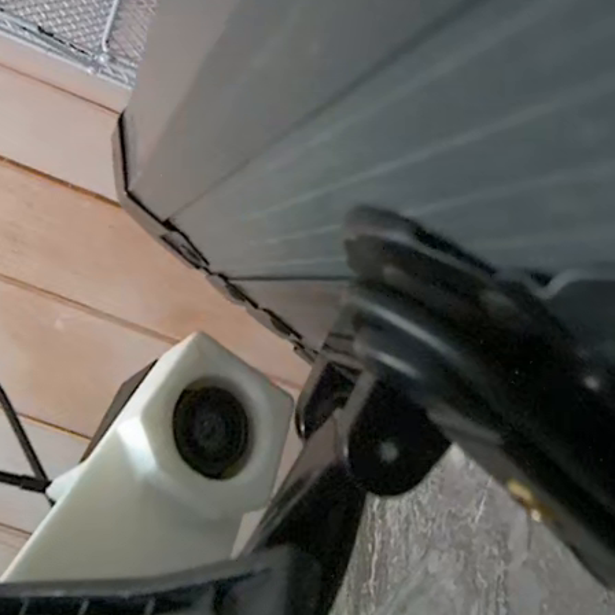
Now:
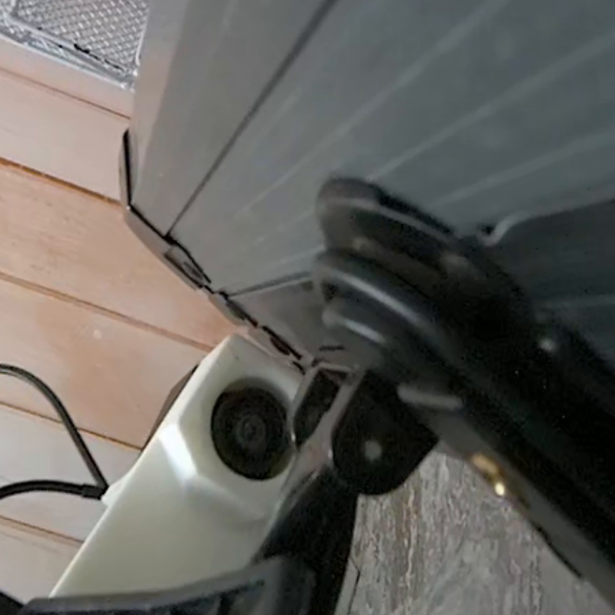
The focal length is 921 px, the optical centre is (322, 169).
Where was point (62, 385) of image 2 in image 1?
[15, 375]
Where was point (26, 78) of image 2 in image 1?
out of view
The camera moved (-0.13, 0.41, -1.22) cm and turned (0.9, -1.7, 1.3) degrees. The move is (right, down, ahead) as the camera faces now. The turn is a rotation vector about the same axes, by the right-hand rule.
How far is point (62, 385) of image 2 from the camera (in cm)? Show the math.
Match in image 1: (15, 375)
Lens distortion: small, but non-square pixels can throw off triangulation
Depth ≈ 59.6 cm
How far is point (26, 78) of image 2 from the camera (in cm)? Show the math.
Match in image 1: out of view, so can't triangulate
Depth ≈ 59.8 cm
